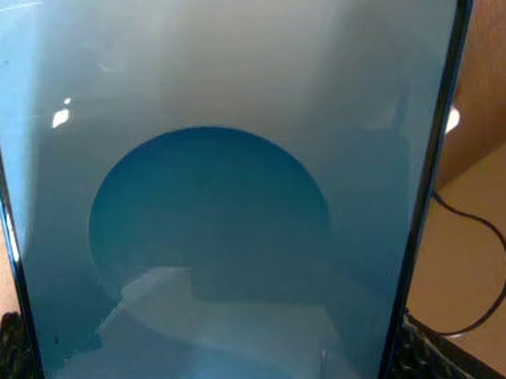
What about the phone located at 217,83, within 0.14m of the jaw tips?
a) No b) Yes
b) Yes
